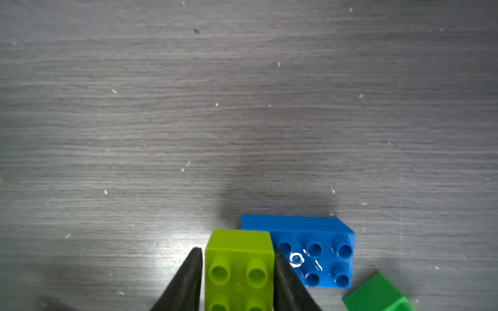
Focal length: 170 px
1. So is the small blue brick at 315,241 left of the fingers, or right of them?
Easy: right.
2. How far is the lime green brick at 239,251 from the end of the gripper fingers in metres?
I'd put it at 0.022 meters.
